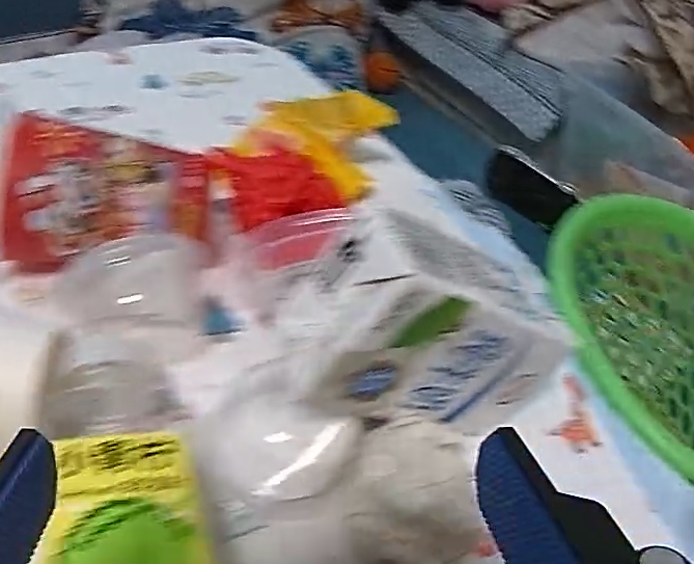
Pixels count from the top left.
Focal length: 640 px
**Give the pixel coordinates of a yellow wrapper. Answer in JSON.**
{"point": [316, 134]}

